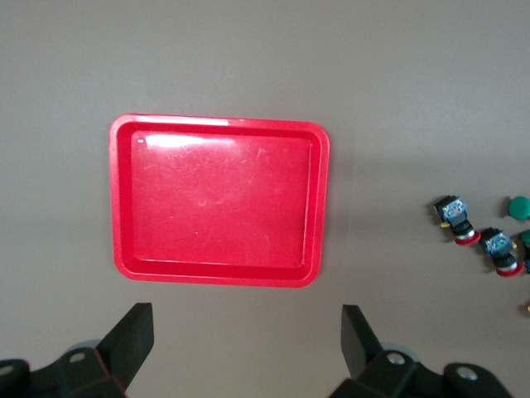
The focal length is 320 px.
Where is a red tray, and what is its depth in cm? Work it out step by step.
Location: (218, 198)
Opposite edges: (111, 196), (324, 205)
Span in pixels = sqrt((324 - 111)^2 + (205 - 196)^2) = 213 px
Real span: about 33.2 cm
Depth = focal length * real span / span in pixels = 320 * 33.2 / 213 = 49.9 cm
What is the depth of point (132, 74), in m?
0.489
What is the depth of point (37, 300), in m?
0.557
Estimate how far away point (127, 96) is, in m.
0.495
